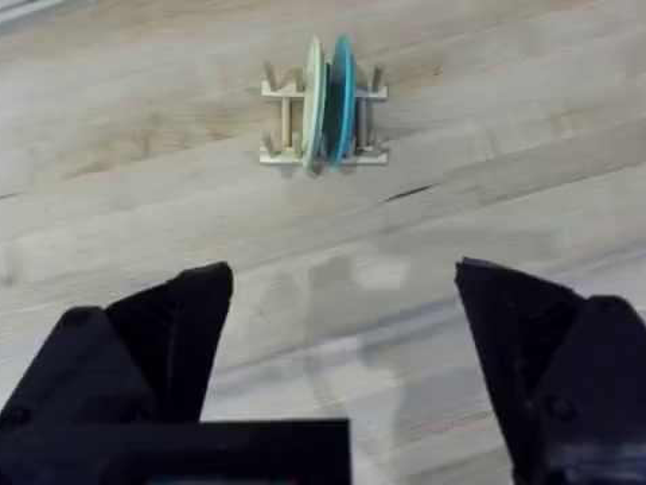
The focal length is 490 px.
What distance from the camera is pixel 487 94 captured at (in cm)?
50.6

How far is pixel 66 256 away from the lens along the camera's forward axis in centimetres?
49.7

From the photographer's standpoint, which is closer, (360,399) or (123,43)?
(360,399)

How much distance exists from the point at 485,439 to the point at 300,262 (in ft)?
0.808

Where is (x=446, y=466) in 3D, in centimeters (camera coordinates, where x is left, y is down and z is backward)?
(-11.7, 21.3, -46.7)

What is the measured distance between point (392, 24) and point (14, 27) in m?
0.397

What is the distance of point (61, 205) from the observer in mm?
503

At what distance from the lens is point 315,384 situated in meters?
0.478

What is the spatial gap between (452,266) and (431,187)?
82 millimetres

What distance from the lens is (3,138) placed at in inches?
20.16

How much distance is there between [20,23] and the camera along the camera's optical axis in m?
0.524

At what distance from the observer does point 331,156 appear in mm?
437

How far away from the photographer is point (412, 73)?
20.08 inches

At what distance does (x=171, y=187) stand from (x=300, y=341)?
0.201 meters

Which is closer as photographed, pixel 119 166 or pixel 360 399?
pixel 360 399

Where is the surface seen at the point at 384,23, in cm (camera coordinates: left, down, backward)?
(-6.5, -23.2, -51.7)

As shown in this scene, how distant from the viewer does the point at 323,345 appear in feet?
1.580

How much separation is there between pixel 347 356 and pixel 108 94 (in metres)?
0.362

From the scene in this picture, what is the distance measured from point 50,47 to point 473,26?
0.444 metres

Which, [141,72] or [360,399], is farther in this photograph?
[141,72]

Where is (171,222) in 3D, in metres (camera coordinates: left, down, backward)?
(0.151, -0.020, -0.499)
